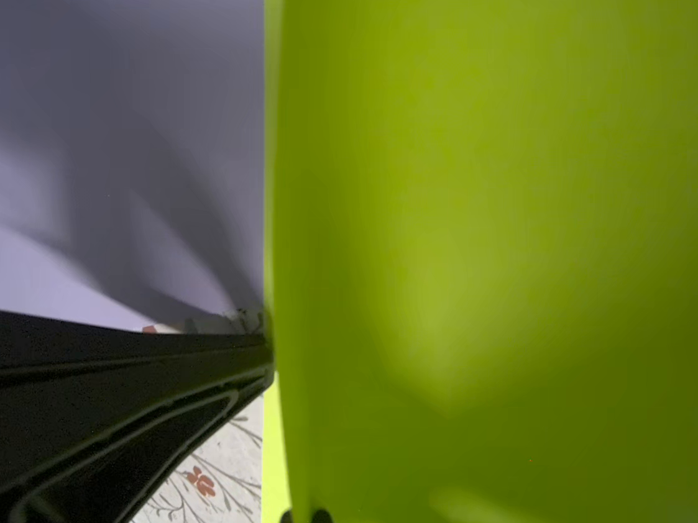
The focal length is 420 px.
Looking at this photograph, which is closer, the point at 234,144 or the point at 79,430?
the point at 79,430

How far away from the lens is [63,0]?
4.14 inches

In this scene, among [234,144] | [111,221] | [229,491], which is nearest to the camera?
[234,144]

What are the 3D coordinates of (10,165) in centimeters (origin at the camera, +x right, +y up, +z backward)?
(-12.3, 3.2, -14.3)

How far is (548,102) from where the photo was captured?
0.219ft

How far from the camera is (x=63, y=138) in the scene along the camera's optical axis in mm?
124

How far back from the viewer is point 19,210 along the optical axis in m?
0.15

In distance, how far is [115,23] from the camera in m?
0.10

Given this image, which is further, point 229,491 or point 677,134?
point 229,491

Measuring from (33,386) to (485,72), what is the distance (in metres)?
0.09

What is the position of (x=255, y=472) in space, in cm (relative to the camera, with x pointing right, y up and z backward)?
(-3.5, -7.3, -14.6)

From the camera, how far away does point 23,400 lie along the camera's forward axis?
0.228ft

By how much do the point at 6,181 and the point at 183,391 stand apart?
12.4cm

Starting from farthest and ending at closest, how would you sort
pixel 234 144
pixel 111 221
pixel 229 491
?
pixel 229 491 → pixel 111 221 → pixel 234 144

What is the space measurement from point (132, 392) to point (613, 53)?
3.80 inches

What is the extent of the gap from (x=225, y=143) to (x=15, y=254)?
135mm

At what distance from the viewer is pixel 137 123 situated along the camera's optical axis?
0.355 feet

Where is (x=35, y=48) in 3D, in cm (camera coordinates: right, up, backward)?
(-9.0, 5.7, -11.6)

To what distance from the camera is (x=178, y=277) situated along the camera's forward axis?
12.6 centimetres

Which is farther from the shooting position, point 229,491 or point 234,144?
point 229,491

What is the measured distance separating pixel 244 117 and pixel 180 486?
0.518 feet

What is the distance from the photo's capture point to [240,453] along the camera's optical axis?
0.481 feet

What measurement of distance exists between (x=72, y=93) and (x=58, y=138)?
0.02 meters
